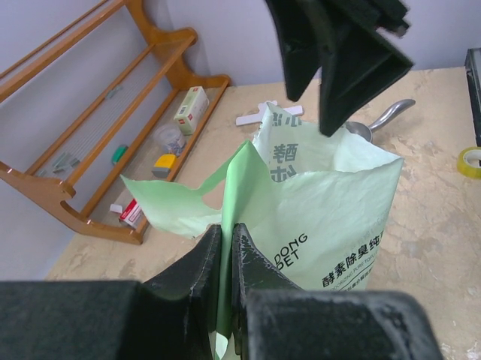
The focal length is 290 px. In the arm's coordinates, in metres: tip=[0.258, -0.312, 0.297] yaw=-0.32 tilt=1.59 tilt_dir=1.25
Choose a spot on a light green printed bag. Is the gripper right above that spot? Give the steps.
Light green printed bag: pixel (311, 194)
Going straight down, the gripper lands at: (228, 231)
Gap right in the picture ≈ 0.042 m
Gap up in the picture ≈ 0.050 m
Picture right, in the arm's axes = (cos(yaw), sin(yaw)) = (cos(-0.32), sin(-0.32)) = (0.949, -0.315)
Picture up, in the arm's axes = (-sin(yaw), cos(yaw)) = (0.315, 0.949)
Move = gap right · picture right + gap up · picture up = 0.042 · (0.949, -0.315) + 0.050 · (0.315, 0.949) = (0.056, 0.034) m
Target = tip + move = (0.258, -0.312) + (0.056, 0.034) = (0.314, -0.278) m
Distance to move = √(0.056² + 0.034²) = 0.066 m
Lined up (within 0.02 m)? 0.066 ≥ 0.02, so no
